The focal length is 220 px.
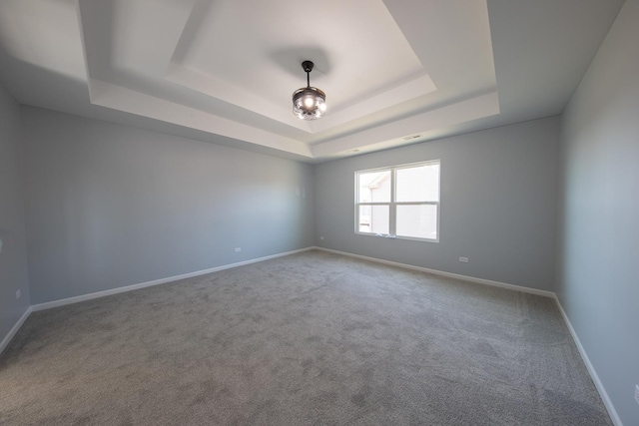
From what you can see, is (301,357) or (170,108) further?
(170,108)

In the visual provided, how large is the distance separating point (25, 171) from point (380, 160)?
5.45 meters

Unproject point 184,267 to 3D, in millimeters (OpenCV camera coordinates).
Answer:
(-2459, 998, 3916)

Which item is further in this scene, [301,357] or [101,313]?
[101,313]

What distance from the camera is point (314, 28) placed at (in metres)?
2.04

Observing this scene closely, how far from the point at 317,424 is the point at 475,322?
2055 mm

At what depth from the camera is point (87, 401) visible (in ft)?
4.75

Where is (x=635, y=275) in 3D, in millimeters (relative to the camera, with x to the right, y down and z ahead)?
(1783, 355, 1216)

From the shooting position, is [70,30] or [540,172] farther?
[540,172]

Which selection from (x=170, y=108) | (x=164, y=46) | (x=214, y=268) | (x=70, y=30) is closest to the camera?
(x=70, y=30)

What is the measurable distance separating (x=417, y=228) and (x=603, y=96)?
292 centimetres

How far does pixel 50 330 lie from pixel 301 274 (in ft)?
10.0

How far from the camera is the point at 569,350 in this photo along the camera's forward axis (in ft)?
6.29

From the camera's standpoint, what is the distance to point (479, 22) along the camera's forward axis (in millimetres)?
1755

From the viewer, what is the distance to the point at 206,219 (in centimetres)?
418

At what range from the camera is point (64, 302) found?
288cm

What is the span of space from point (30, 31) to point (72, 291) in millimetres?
3043

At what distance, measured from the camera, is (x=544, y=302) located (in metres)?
2.81

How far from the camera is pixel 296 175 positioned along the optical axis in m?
5.76

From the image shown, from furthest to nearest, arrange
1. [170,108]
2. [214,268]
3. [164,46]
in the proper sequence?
[214,268] → [170,108] → [164,46]

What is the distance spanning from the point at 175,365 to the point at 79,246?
8.51 feet

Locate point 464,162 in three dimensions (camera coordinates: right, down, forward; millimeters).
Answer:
(2480, -869, 3678)

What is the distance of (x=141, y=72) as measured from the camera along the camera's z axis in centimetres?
245
